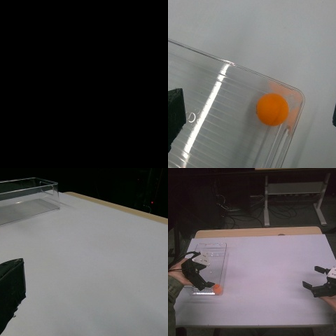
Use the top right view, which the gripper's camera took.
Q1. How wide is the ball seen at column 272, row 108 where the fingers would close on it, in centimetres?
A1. roughly 3.9 cm

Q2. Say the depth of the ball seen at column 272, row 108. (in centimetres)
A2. roughly 17.6 cm

